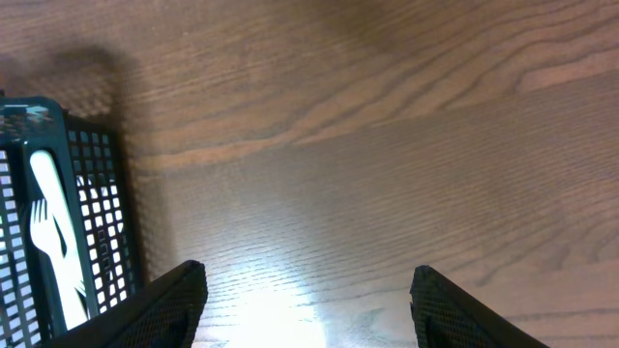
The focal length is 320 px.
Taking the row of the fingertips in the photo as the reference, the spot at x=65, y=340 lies below it.
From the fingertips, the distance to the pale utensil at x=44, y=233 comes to 13.5 inches.
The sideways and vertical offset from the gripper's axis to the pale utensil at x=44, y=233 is 10.5 inches to the left and 4.5 inches down.
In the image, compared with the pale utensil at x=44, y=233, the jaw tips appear lower.
